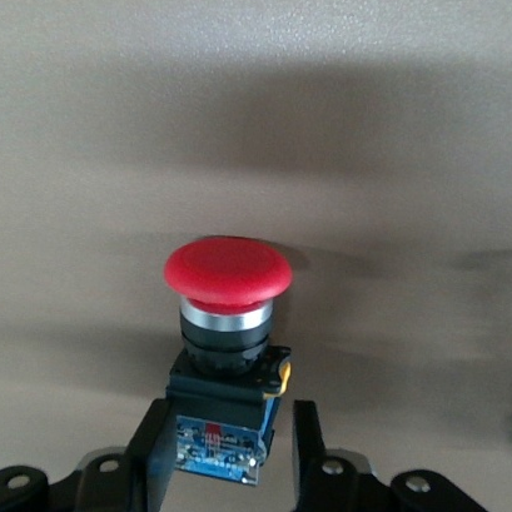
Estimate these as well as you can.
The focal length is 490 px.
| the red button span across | 3.8 cm |
